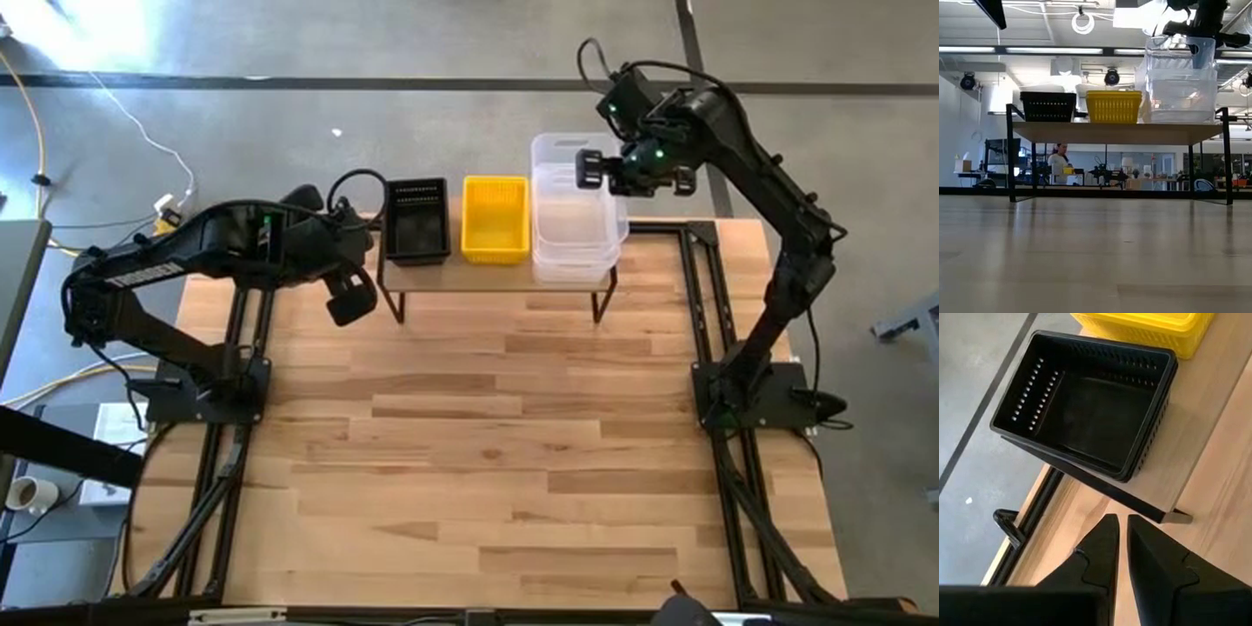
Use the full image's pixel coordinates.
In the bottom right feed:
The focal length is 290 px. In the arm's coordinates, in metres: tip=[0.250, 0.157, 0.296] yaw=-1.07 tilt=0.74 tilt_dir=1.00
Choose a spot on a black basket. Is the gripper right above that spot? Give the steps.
Black basket: at (1091, 403)
Going straight down, the gripper lands at: (1204, 554)
Offset right in the picture: about -0.095 m
Offset up in the picture: about 0.164 m
Picture right, in the arm's axes = (cos(yaw), sin(yaw)) = (cos(-1.07), sin(-1.07)) = (0.480, -0.877)
Picture up, in the arm's axes = (-sin(yaw), cos(yaw)) = (0.877, 0.480)
Move = offset right * picture right + offset up * picture up = -0.095 * (0.480, -0.877) + 0.164 * (0.877, 0.480) = (0.098, 0.162) m
Goal = tip + move = (0.250, 0.157) + (0.098, 0.162) = (0.348, 0.319) m
Length of the move = sqrt(0.098^2 + 0.162^2) = 0.189 m
Lined up (within 0.02 m)? 0.189 >= 0.02, so no
